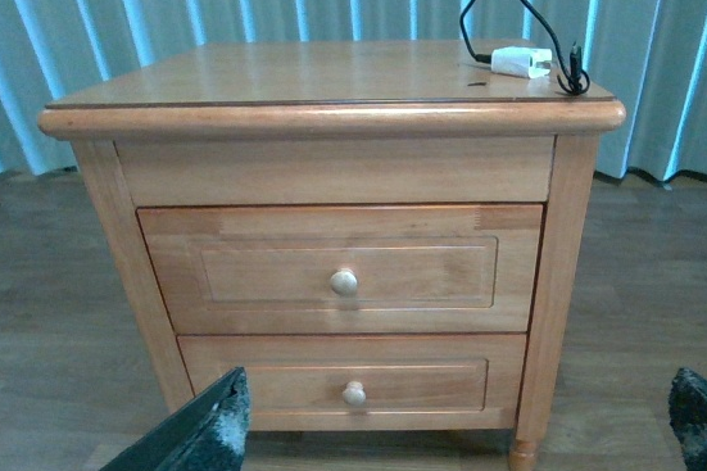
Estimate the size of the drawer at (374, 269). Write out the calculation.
Real size: about 36.4 cm
Opposite edges: (156, 271), (534, 268)
Size in the image = sqrt((534 - 156)^2 + (271 - 268)^2) = 378 px
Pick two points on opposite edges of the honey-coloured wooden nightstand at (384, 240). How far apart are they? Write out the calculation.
Real size: about 45.1 cm
Opposite edges: (87, 187), (573, 274)
Size in the image = sqrt((573 - 87)^2 + (274 - 187)^2) = 494 px
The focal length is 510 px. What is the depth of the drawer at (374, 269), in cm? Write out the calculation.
Depth = focal length * real size / size in the image = 510 * 36.4 / 378 = 49.1 cm
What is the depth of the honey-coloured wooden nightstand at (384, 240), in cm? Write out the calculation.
Depth = focal length * real size / size in the image = 510 * 45.1 / 494 = 46.6 cm
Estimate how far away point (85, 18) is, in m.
1.285
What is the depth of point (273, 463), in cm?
69.2
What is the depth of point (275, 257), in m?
0.484
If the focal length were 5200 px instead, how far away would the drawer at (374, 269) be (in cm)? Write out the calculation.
Depth = focal length * real size / size in the image = 5200 * 36.4 / 378 = 500.7 cm
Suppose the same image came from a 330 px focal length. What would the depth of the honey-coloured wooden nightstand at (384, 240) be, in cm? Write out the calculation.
Depth = focal length * real size / size in the image = 330 * 45.1 / 494 = 30.1 cm
